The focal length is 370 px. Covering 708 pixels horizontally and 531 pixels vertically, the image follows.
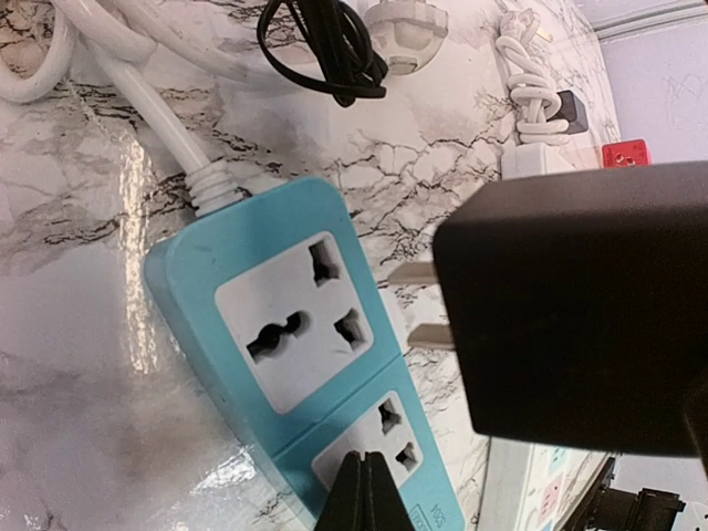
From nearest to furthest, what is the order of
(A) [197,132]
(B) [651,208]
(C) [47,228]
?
1. (B) [651,208]
2. (C) [47,228]
3. (A) [197,132]

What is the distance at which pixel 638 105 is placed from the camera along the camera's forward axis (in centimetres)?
47.9

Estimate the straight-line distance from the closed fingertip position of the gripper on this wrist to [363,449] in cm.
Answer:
0.5

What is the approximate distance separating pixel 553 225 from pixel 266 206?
6.3 cm

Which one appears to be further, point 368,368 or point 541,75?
point 541,75

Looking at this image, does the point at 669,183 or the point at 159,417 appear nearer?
the point at 669,183

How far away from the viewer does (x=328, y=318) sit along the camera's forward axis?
9.0 centimetres

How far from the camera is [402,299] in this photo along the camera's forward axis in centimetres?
15.0

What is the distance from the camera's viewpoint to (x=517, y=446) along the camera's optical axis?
7.11 inches

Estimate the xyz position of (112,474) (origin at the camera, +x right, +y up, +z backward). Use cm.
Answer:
(-7.0, -5.7, -7.9)

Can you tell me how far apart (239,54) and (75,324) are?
96 mm

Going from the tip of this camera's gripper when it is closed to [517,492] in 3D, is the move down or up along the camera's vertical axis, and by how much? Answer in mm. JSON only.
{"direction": "down", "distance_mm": 73}

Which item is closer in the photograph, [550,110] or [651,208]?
[651,208]

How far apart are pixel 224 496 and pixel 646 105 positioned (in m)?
0.745

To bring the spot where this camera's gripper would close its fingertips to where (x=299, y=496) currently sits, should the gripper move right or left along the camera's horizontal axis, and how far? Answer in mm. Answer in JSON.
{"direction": "left", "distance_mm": 17}

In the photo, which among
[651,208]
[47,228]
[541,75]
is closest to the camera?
[651,208]

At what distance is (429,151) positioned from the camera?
0.163 m

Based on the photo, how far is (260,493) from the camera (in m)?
0.108

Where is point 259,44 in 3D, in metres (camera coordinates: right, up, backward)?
(-0.034, 0.076, -0.106)

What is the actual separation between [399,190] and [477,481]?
0.558 ft

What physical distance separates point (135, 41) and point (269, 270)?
0.067 m

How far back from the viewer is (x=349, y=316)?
3.78 inches

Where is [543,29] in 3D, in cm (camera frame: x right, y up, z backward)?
(18.3, 24.4, -28.9)

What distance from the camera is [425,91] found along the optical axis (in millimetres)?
163

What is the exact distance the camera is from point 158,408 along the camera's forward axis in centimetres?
9.0

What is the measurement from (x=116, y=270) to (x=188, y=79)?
60mm

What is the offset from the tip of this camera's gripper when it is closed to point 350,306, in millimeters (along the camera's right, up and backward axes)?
(-4, 44, -2)
